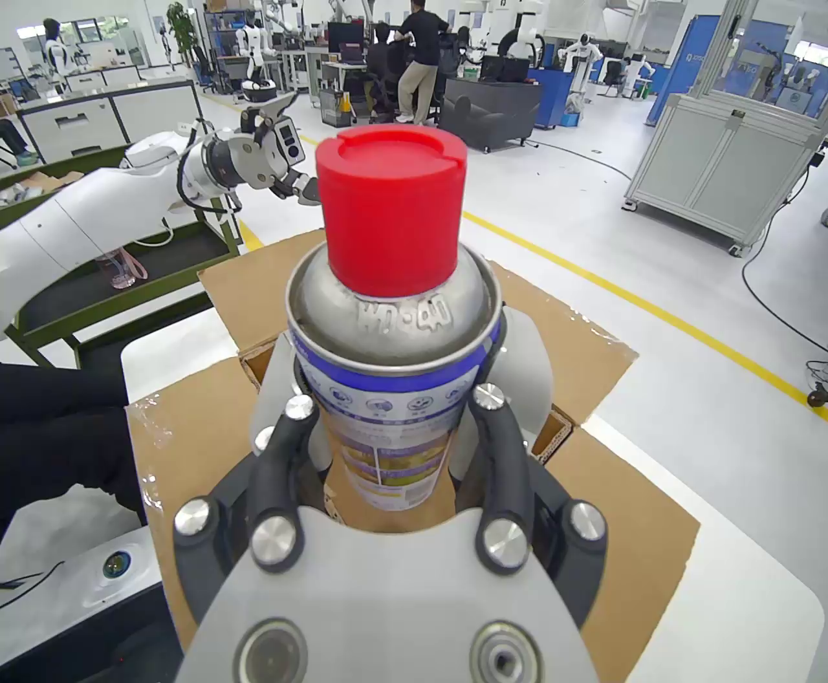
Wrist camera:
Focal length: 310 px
Input: How much jaw opening does the cap @ 390,206 require?
Output: 3.0 centimetres or so.
